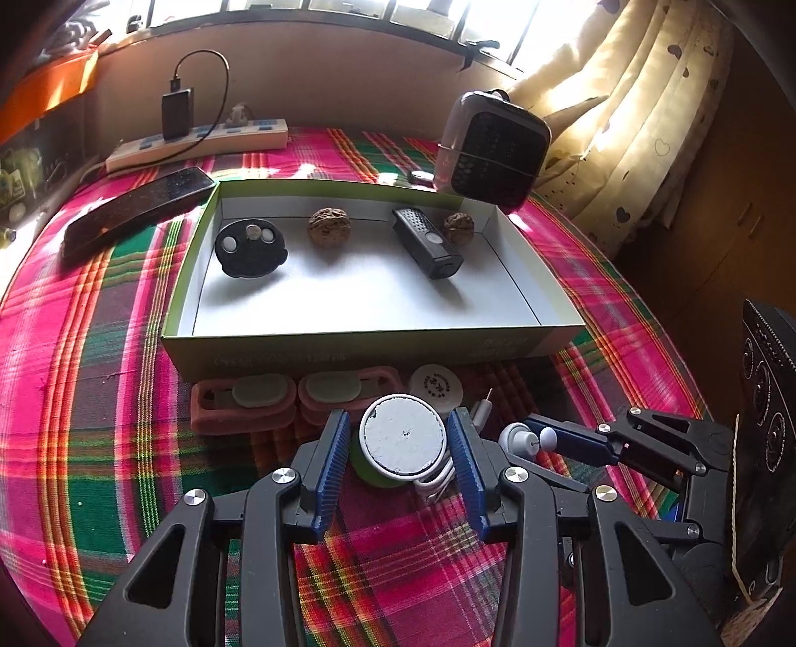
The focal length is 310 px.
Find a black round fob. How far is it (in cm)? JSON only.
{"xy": [249, 248], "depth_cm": 16.3}
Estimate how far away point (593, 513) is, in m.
0.058
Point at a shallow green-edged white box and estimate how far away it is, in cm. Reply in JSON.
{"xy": [357, 304], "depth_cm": 18.3}
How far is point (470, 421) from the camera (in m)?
0.107
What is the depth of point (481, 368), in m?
0.181
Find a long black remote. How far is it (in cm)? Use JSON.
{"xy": [438, 259], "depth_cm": 19.9}
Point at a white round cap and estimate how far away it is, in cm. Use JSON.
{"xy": [432, 382], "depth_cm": 14.2}
